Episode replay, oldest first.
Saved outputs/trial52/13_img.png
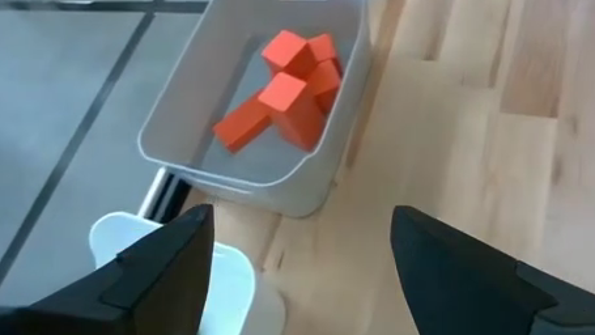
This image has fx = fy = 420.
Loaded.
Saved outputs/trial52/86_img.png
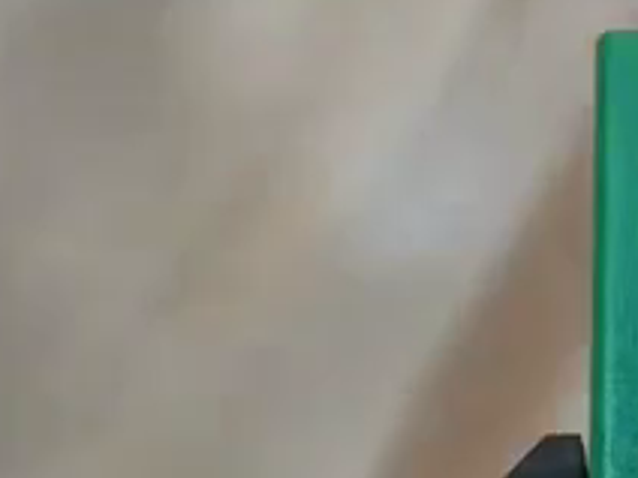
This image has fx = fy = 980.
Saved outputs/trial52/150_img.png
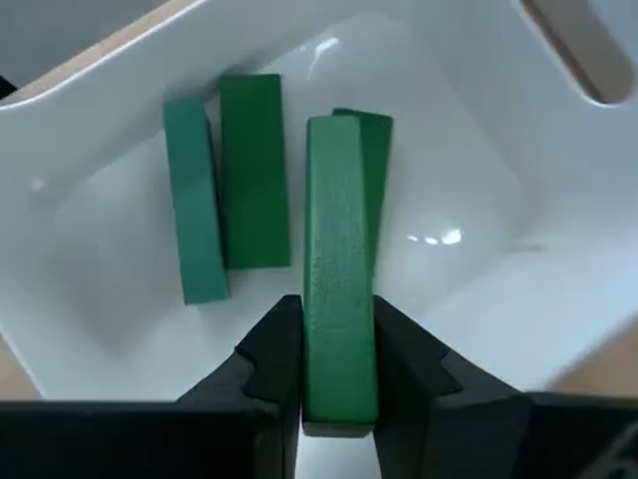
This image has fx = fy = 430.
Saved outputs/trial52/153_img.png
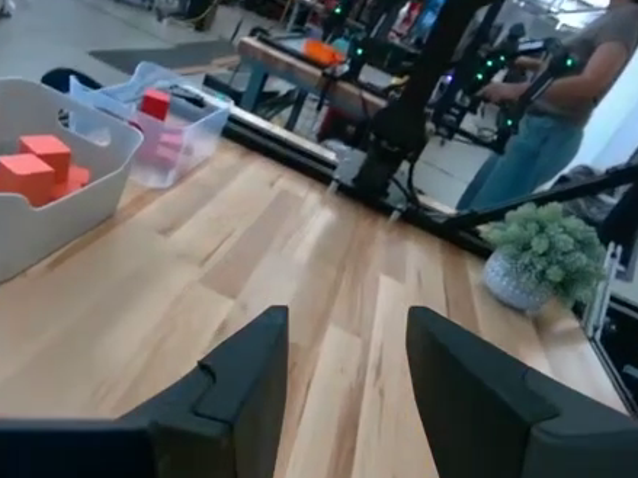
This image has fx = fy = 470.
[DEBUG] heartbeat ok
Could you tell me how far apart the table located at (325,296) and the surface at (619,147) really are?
381.1 centimetres
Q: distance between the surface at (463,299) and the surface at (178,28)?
495.8 centimetres
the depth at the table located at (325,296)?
48.6 centimetres
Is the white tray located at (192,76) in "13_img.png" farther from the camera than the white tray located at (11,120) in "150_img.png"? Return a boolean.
True
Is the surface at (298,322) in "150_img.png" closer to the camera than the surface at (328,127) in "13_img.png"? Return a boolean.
True
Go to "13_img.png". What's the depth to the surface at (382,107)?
35.9 centimetres
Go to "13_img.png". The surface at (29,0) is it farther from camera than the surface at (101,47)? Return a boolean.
True
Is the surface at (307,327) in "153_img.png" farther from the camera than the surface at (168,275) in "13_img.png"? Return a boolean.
True
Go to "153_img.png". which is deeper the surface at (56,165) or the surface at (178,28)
The surface at (178,28)
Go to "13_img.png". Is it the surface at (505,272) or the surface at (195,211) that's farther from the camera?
The surface at (195,211)
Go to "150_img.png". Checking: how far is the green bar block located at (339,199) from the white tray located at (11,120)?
9.7 centimetres
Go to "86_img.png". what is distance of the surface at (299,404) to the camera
25.3 centimetres
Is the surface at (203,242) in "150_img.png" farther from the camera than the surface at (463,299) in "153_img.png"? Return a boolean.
False
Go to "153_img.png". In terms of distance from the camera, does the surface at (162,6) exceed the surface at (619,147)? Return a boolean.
True
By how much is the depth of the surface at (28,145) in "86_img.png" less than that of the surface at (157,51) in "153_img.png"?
362.4 centimetres
